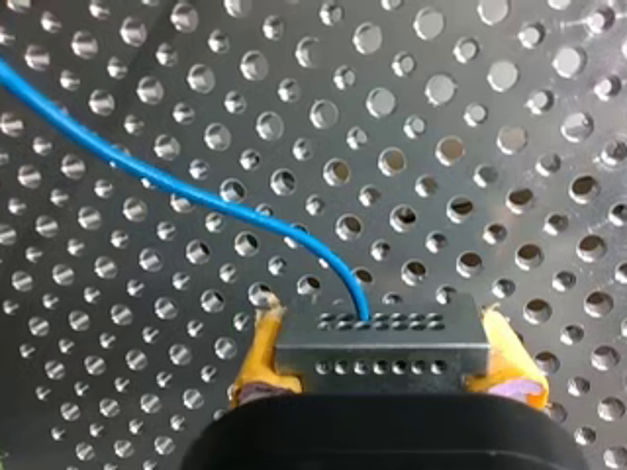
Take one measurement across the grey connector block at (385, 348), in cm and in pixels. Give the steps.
Real span ≈ 3.9 cm
Opposite edges: (277, 357), (486, 340)
Span in pixels = sqrt((486 - 277)^2 + (357 - 340)^2) = 210 px
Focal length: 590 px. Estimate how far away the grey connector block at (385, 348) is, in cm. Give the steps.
Depth = focal length * real span / span in pixels = 590 * 3.9 / 210 = 11.0 cm
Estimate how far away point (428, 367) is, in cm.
11.0
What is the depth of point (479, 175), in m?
0.198
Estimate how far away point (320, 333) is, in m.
0.112
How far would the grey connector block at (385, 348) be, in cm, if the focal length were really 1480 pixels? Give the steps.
Depth = focal length * real span / span in pixels = 1480 * 3.9 / 210 = 27.5 cm
